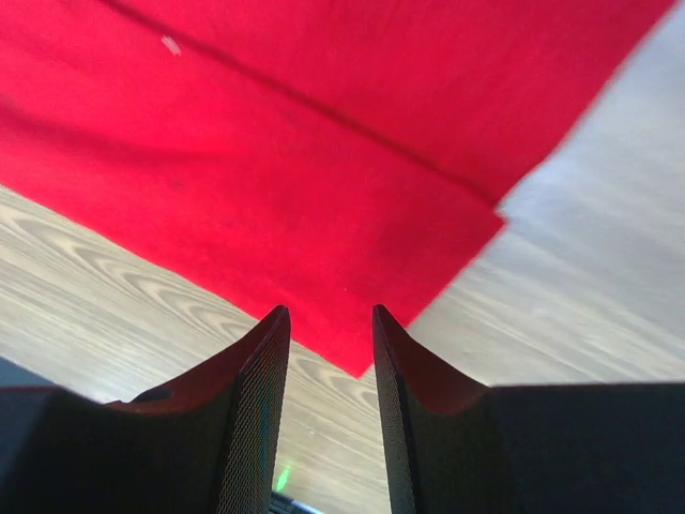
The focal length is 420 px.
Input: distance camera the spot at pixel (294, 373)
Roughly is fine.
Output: roughly 25 centimetres
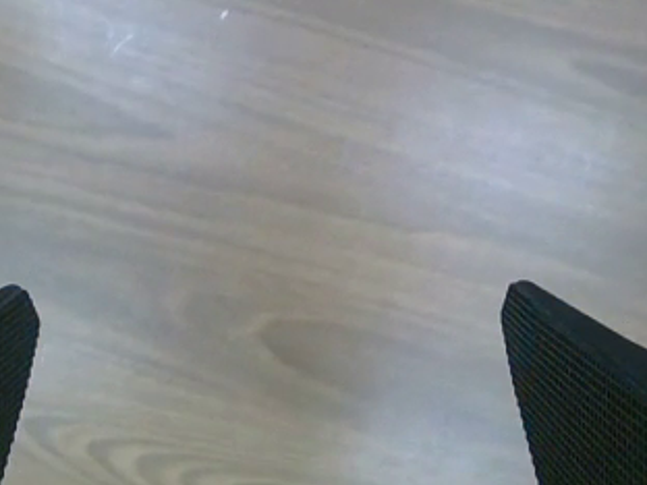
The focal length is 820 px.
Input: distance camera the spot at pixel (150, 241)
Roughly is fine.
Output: roughly 34 centimetres
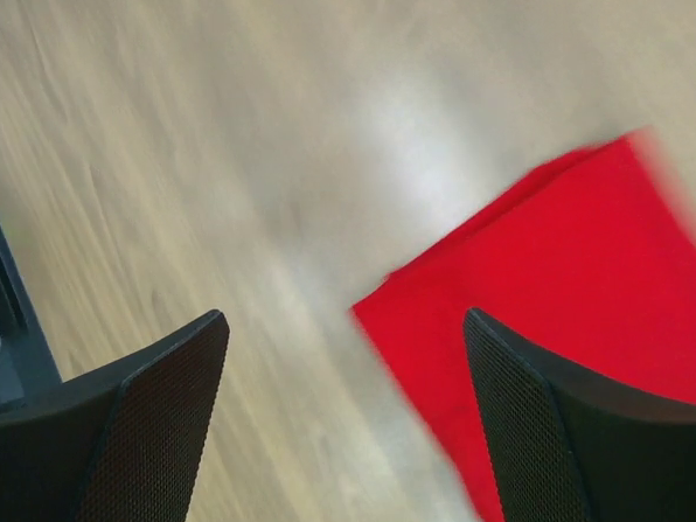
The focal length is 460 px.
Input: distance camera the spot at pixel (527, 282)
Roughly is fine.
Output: roughly 28 centimetres
